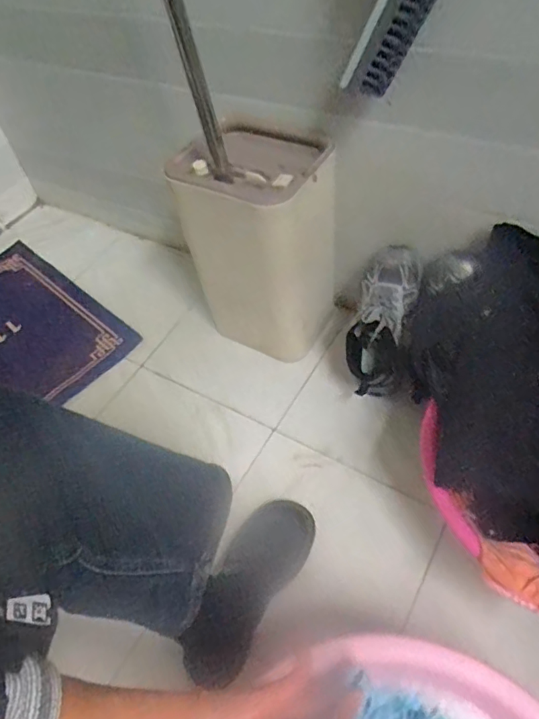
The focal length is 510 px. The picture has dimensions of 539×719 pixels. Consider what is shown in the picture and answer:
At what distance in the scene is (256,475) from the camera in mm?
827

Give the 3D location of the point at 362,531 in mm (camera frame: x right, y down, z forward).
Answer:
(138, 257, 756)

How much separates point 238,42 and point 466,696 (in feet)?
2.818

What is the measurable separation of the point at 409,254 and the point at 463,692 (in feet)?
1.886

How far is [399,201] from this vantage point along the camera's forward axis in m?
0.747

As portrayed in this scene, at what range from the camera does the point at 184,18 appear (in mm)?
563

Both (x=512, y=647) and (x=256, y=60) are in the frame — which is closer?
(x=512, y=647)

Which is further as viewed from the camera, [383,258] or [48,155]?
[48,155]

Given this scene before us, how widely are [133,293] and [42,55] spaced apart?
1.569 feet

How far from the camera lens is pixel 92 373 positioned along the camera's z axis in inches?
39.40

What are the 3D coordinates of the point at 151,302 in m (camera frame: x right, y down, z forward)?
(-0.264, -0.128, 1.135)

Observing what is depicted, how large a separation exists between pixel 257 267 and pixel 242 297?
3.95 inches

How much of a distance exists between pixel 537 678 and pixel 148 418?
707mm

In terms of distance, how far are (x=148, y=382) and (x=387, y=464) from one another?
46.6 cm

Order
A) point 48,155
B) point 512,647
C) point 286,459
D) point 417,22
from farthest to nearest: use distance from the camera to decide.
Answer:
point 48,155, point 286,459, point 512,647, point 417,22

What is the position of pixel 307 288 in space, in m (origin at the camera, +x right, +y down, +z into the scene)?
(0.061, -0.113, 0.815)

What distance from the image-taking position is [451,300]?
0.751 m

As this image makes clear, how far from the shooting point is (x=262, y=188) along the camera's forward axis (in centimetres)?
67.6

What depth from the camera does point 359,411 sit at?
0.852 meters

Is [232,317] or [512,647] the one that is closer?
[512,647]

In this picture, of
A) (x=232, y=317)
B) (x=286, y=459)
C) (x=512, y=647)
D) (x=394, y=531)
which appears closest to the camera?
(x=512, y=647)

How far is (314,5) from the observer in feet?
2.336

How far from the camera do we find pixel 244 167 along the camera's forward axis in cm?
73.3
